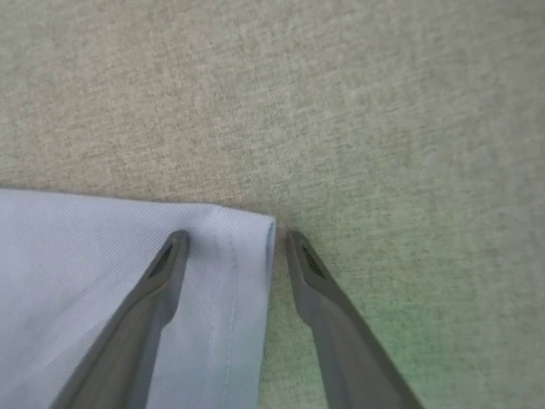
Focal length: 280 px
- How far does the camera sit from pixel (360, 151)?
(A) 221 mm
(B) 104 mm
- B
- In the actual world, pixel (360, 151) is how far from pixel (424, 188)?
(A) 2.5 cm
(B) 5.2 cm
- A
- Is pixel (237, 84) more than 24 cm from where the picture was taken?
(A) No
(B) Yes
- A
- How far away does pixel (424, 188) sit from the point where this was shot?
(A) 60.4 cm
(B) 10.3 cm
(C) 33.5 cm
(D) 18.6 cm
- B
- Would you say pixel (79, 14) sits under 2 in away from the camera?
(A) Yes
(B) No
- B
